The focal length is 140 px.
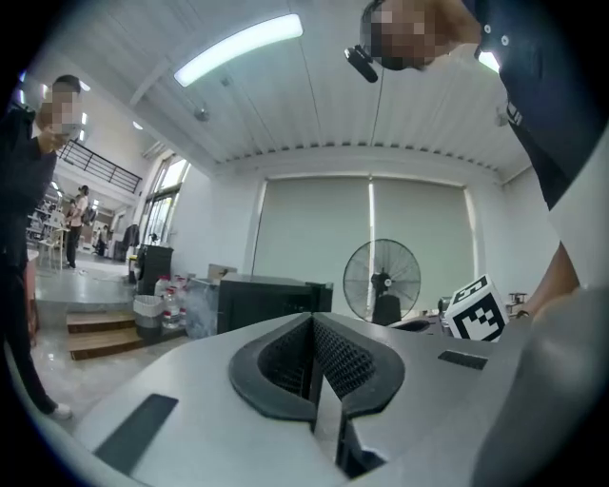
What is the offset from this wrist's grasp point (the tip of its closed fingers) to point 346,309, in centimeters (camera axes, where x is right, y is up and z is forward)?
(52.3, -84.3, 166.2)

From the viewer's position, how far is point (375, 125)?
4.682ft

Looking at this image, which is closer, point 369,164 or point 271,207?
point 369,164

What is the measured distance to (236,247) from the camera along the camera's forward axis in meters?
2.02

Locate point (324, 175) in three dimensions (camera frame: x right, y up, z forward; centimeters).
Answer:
(28.4, 106.2, 213.6)

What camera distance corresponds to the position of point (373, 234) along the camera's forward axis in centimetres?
187.0

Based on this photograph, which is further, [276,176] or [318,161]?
[276,176]

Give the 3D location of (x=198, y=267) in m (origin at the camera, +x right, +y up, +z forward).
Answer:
(-1.886, -0.440, 2.129)

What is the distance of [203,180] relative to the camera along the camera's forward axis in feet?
8.29

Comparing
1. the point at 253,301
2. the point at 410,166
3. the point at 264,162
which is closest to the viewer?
the point at 253,301

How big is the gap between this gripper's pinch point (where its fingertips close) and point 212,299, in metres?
1.75

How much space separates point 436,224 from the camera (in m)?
1.69

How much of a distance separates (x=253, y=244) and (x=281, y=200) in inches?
33.22

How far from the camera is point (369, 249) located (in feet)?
4.07

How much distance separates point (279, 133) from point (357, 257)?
1.96m

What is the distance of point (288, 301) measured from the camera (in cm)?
57.8

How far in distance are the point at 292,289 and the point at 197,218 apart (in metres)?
2.82

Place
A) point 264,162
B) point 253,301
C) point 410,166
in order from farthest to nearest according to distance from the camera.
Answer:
point 264,162 → point 410,166 → point 253,301

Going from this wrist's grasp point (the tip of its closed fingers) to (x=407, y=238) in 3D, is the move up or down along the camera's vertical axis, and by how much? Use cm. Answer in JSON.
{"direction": "up", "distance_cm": 11.2}

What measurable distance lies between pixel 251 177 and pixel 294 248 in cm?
143.4

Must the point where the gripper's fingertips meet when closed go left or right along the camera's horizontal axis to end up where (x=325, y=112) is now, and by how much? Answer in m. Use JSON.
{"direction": "right", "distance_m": 0.220}

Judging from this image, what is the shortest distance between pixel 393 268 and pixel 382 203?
1137 millimetres

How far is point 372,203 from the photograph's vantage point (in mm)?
1946

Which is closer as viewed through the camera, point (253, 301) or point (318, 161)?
point (253, 301)

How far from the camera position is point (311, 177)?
219.9cm

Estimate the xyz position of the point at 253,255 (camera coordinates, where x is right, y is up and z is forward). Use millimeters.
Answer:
(-839, -203, 2171)

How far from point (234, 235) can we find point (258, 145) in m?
1.49
